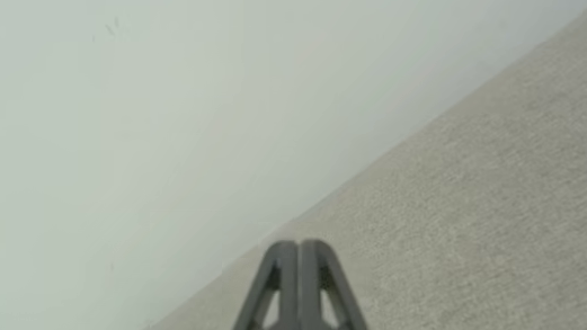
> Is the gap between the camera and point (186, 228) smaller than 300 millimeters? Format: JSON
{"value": false}
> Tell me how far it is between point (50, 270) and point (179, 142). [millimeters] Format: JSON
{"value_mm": 340}
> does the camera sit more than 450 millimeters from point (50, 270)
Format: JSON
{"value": true}
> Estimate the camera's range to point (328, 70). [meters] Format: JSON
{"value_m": 0.630}
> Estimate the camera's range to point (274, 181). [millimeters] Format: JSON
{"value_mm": 713}
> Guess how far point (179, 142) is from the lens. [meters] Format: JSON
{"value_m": 0.700}
